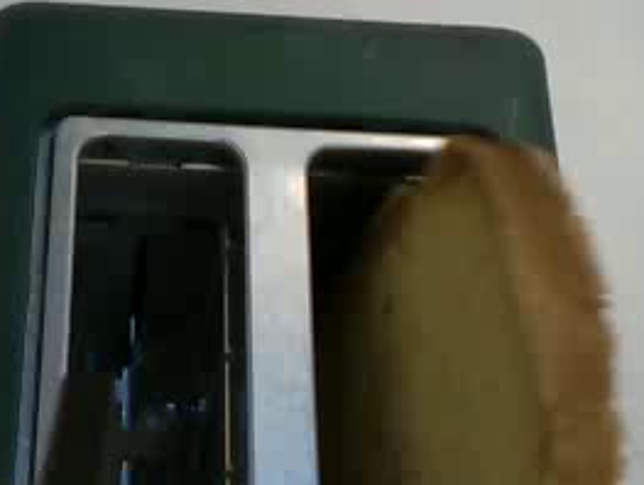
Operator: Depth estimate for point x=615, y=60, please. [inches] Just the number.
Robot: 21.1
Operator: Please report the distance between the lens and point x=162, y=74. [inches] Just the number.
Robot: 12.3
Operator: Camera distance of point x=1, y=481, in inches? Just the number.
Robot: 10.8
Operator: From the viewpoint of this shot, is point x=192, y=145 under 5 inches away?
Robot: No.
